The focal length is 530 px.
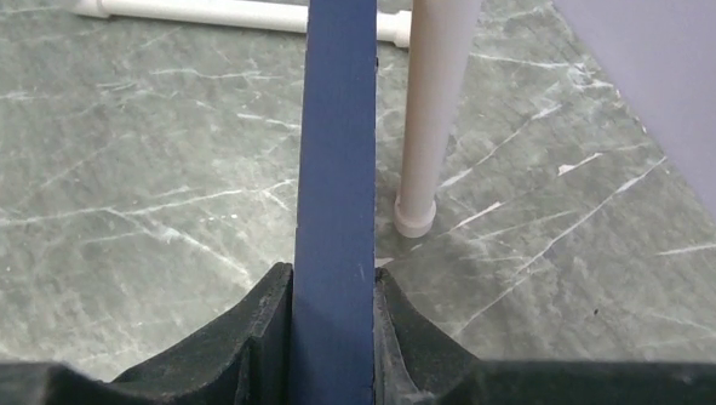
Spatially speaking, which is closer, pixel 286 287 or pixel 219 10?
pixel 286 287

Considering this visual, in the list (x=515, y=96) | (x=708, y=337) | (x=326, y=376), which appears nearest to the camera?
(x=326, y=376)

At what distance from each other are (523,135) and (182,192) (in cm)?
31.9

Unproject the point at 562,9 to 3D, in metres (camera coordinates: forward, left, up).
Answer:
(0.524, -0.203, 0.191)

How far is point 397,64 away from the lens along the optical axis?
0.513m

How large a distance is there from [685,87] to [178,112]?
1.464ft

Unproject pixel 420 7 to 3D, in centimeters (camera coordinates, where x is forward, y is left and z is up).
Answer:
(19.6, -2.3, 7.2)

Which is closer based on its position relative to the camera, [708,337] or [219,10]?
[708,337]

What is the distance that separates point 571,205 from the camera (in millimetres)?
467

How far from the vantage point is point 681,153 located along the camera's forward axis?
0.462 metres

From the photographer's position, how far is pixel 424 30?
20.5cm

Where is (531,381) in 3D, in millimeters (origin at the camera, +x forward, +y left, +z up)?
(33, -11, -11)

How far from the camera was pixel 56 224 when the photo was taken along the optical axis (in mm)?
475

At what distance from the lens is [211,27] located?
0.533m

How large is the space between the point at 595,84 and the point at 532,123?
0.075 meters

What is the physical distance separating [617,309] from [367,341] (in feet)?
1.293

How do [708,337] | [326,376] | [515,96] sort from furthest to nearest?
[515,96]
[708,337]
[326,376]

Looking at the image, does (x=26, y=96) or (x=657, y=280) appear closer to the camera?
(x=657, y=280)

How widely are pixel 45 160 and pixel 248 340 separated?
495mm

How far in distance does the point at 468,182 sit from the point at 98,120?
1.171ft

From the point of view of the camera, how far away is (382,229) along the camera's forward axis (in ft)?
1.525

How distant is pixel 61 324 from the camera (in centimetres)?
44.5

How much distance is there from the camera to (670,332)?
43.1 cm
